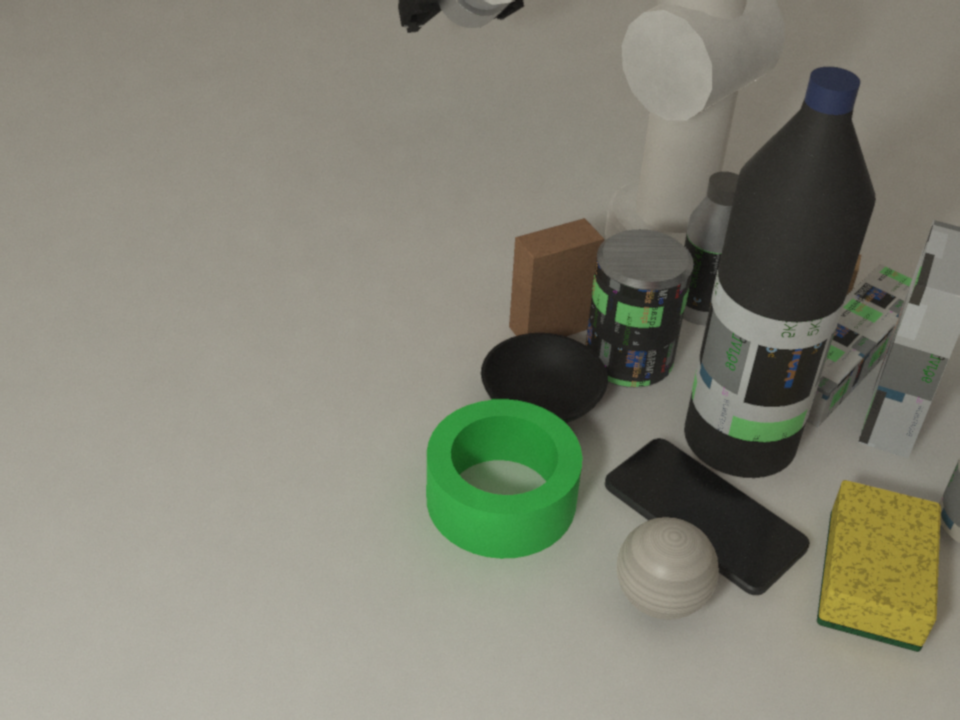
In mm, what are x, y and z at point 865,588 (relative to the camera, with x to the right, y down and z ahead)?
(252, 149, 776)

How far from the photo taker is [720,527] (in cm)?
84.6

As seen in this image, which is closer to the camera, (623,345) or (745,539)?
(745,539)

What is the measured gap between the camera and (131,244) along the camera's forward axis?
1.077m

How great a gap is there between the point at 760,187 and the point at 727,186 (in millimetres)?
201

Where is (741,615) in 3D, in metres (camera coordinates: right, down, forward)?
(0.177, 0.172, 0.801)

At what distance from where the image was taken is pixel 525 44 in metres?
1.382

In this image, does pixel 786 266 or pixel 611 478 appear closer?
pixel 786 266

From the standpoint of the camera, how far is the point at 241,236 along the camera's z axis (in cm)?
109.2

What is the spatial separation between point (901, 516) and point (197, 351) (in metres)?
0.558

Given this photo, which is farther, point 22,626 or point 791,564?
point 791,564

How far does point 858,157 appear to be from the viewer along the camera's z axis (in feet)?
2.415

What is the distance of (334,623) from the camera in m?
0.785

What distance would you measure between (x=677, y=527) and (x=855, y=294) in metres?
0.336

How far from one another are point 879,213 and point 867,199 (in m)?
0.435

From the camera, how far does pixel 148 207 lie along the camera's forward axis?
112.0 centimetres

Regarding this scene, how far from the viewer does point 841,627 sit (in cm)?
79.1

